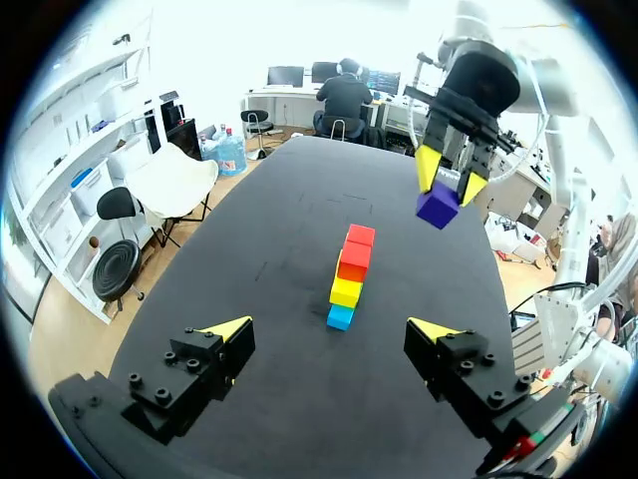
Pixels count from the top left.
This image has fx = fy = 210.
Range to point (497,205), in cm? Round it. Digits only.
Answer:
153
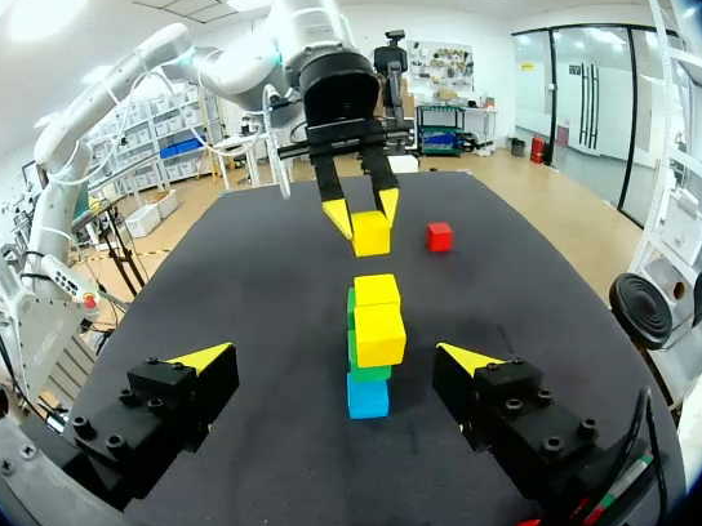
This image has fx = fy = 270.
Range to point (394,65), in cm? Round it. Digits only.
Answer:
189
